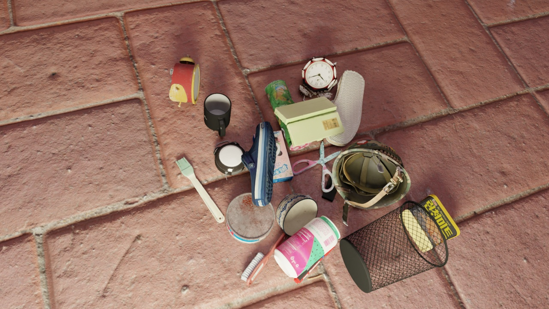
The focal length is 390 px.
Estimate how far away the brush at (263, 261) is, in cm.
102.2
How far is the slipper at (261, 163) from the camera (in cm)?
106.0
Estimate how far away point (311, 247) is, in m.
0.971
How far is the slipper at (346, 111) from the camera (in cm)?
125.0
